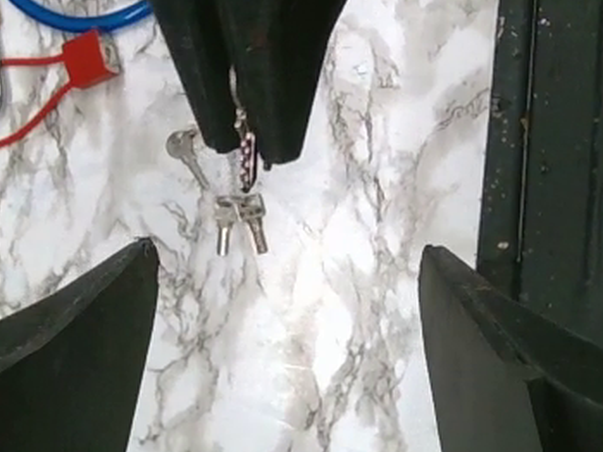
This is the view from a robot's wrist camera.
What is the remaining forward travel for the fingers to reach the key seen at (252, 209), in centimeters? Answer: 20.3 centimeters.
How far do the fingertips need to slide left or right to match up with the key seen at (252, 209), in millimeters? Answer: 38 millimeters to the left.
